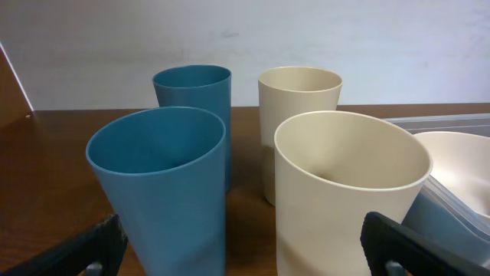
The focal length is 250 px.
The arm's lateral step to align the jaws with the blue cup at column 155, row 152 is 7.5cm left.
For the fingertips to be even with the blue cup at column 155, row 152, the arm must advance 11.1cm.
